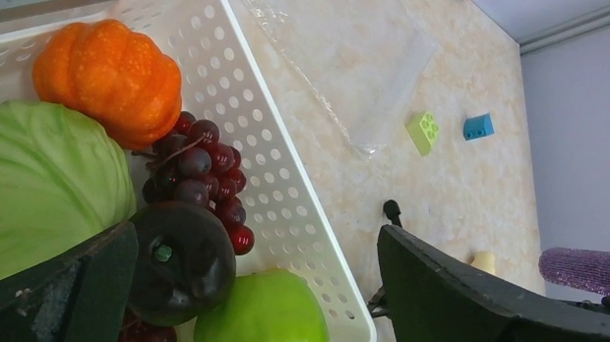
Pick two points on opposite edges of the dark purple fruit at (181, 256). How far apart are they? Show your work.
Actual size ≈ 5.8 cm
Edge pixels: (180, 324), (183, 203)
Size in the image = sqrt((183 - 180)^2 + (324 - 203)^2) = 121 px
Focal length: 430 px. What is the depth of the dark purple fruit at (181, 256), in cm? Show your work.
Distance from the camera = focal length * actual size / size in the image = 430 * 5.8 / 121 = 20.6 cm
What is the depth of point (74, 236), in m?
0.192
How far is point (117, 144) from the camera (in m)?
0.229
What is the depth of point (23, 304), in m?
0.080
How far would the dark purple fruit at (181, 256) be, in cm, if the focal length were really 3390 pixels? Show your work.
Distance from the camera = focal length * actual size / size in the image = 3390 * 5.8 / 121 = 162.5 cm
